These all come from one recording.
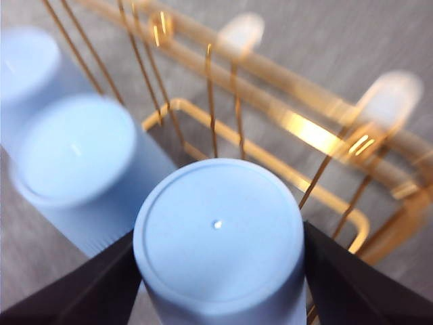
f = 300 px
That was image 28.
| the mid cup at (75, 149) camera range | 13 cm. |
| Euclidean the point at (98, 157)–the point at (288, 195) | 8 cm. |
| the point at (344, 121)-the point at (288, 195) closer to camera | The point at (288, 195). |
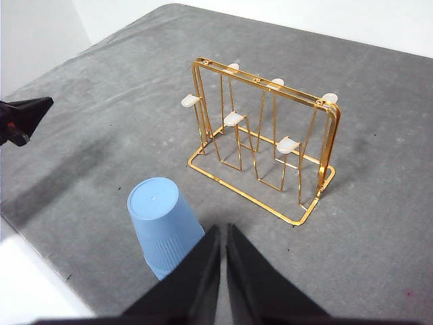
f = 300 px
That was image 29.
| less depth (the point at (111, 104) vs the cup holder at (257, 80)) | The cup holder at (257, 80). |
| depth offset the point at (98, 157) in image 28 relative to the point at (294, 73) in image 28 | -20 cm. |
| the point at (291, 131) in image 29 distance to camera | 58 cm. |
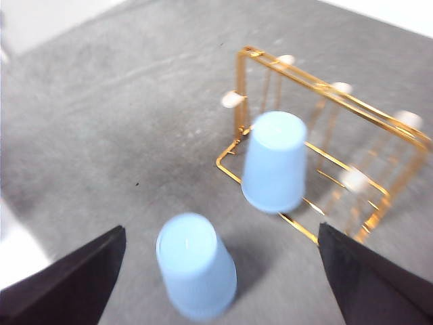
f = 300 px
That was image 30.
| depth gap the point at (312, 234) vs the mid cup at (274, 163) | 8 cm. |
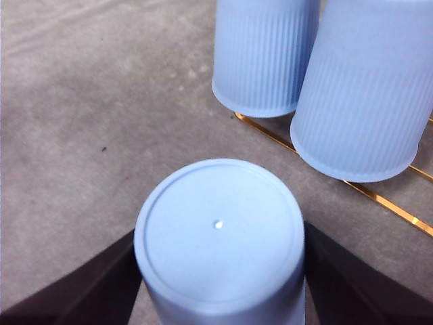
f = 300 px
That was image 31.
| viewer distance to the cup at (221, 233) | 10 cm. |
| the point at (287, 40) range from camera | 19 cm. |
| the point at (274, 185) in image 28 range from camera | 11 cm. |
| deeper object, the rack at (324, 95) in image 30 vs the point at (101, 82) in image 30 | The point at (101, 82) in image 30. |
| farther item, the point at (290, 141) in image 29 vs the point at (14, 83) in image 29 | The point at (14, 83) in image 29. |
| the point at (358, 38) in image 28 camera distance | 34 cm. |
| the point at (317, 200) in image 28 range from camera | 26 cm. |
